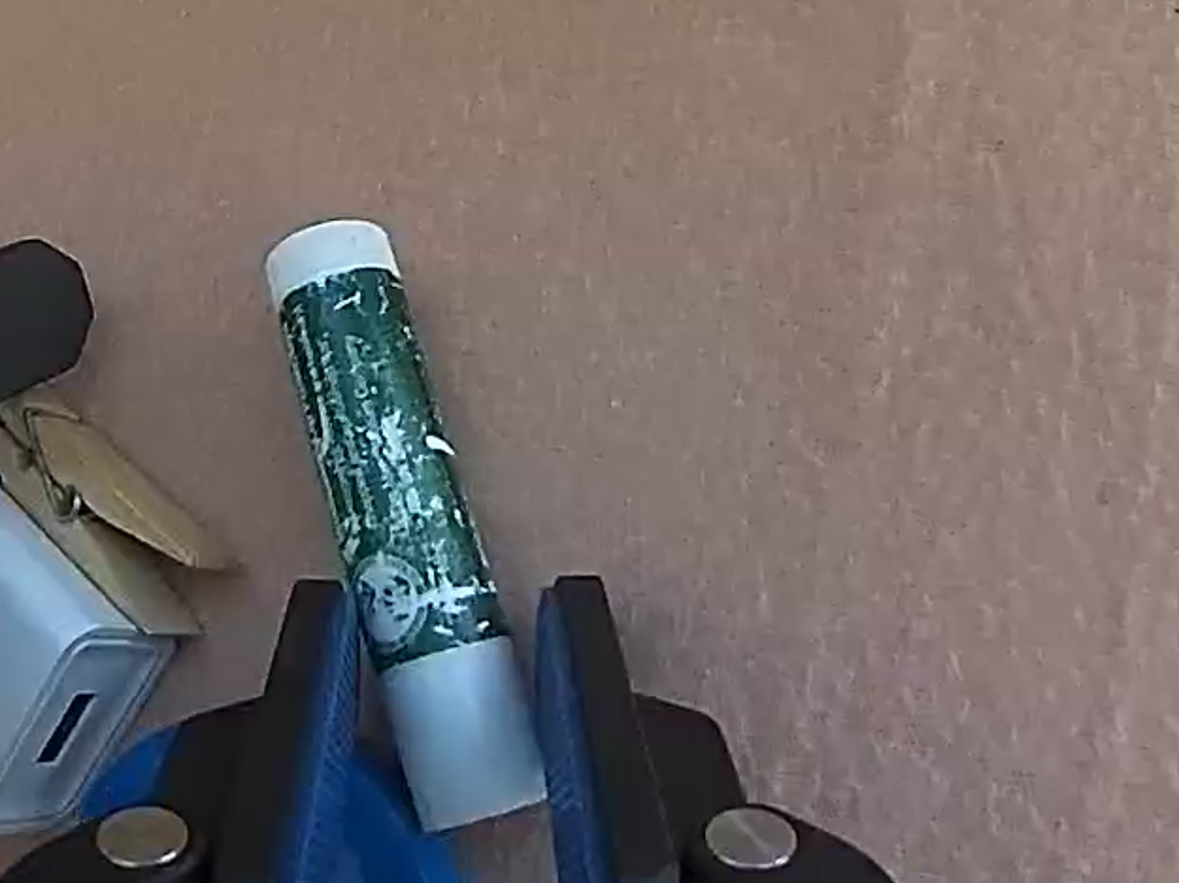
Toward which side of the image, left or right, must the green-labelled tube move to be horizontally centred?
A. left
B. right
B. right
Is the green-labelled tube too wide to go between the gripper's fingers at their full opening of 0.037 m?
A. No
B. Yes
A. No
